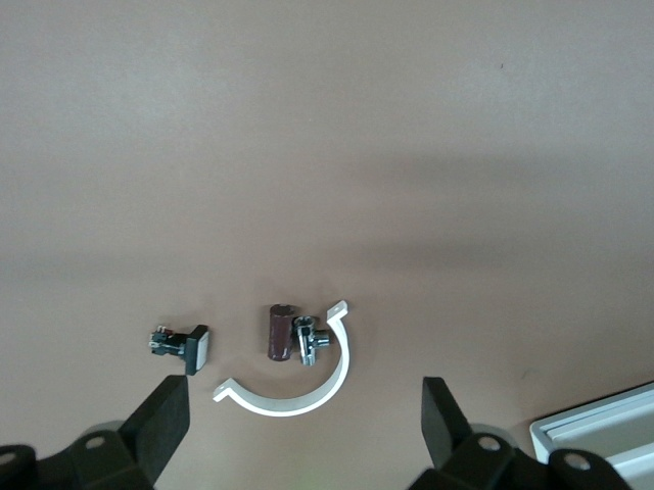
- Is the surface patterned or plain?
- It is plain, with only soft shading and a faint sheen.
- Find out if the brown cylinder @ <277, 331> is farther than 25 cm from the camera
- yep
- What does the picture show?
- A few small parts, including a brown cylinder, a metal fitting and a white curved piece, lie on a plain surface near black gripper fingers, with part of a pale tray at the lower right.
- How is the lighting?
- The lighting is soft and somewhat dim, with faint shadows on the surface.
